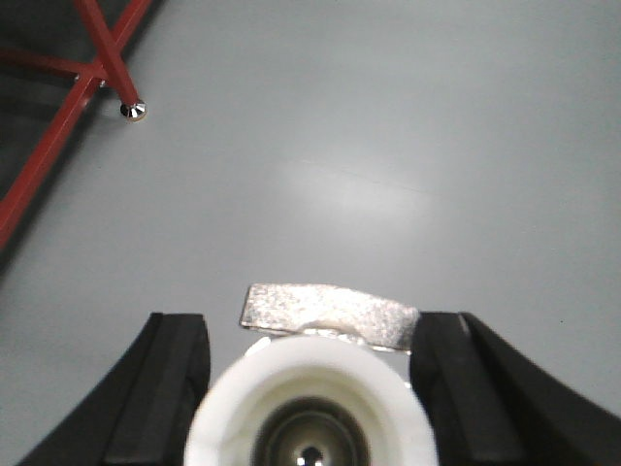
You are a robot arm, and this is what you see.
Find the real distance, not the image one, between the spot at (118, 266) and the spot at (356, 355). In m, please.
1.29 meters.

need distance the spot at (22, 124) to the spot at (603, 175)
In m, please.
1.82 meters.

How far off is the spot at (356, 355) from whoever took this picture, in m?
0.12 meters.

